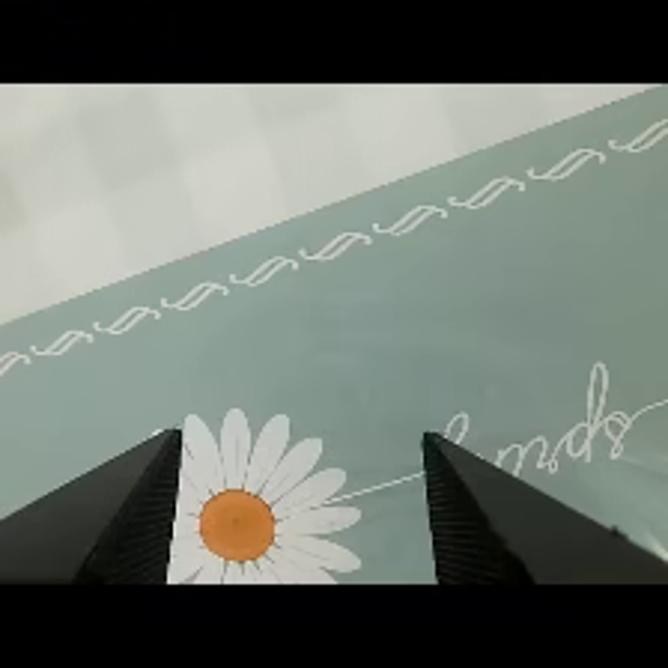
[request] what depth is the spot at pixel 296,147 at
Roughly is fine.
[reply] about 13 inches
[request] I need to know: is the spot at pixel 520,156 over 6 inches from the camera? True or false?
[reply] true
[request] Depth estimate for the spot at pixel 380,413, please. Roughly is fine.
[reply] about 13 inches
[request] please estimate depth for the spot at pixel 49,329
Roughly is fine.
[reply] about 14 inches
[request] Depth of the spot at pixel 147,296 from the viewer? Roughly is fine.
[reply] about 14 inches
[request] What's the camera's distance to the spot at pixel 87,329? Roughly is fine.
[reply] about 14 inches
[request] Quick one: depth of the spot at pixel 326,481? Roughly is fine.
[reply] about 14 inches
